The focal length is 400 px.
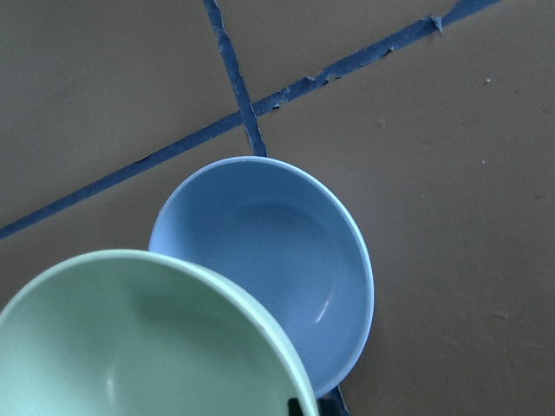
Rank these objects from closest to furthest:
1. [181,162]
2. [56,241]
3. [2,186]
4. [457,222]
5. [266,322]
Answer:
[266,322], [457,222], [181,162], [56,241], [2,186]

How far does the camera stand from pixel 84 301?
0.614 feet

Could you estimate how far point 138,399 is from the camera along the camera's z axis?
0.202 metres

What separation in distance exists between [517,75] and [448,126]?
0.135 ft

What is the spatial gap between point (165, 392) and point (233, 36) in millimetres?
225

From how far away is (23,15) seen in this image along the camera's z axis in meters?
0.357

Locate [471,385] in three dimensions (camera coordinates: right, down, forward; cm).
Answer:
(11.0, 10.2, 22.8)

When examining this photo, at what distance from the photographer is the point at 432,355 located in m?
0.235

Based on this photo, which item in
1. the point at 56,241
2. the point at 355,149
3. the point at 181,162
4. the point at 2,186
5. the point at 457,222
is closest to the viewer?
the point at 457,222

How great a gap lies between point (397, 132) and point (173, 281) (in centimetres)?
15.1

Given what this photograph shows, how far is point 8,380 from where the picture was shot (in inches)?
6.94

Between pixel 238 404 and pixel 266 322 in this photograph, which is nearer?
pixel 266 322

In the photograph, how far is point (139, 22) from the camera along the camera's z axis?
307mm

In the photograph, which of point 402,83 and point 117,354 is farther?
point 402,83

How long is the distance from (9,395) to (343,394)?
0.184m

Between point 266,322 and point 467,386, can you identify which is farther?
point 467,386

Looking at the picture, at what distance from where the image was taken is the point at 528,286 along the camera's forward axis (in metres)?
0.215

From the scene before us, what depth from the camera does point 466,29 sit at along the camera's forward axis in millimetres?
220

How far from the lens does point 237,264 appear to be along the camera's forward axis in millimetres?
266

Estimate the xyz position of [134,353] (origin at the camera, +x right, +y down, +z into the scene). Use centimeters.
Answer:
(-7.3, 7.4, 20.3)

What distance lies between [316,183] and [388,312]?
0.092 meters

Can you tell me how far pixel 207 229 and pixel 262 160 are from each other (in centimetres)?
6.9

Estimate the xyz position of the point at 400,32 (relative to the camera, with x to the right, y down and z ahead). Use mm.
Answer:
(71, -101, 233)
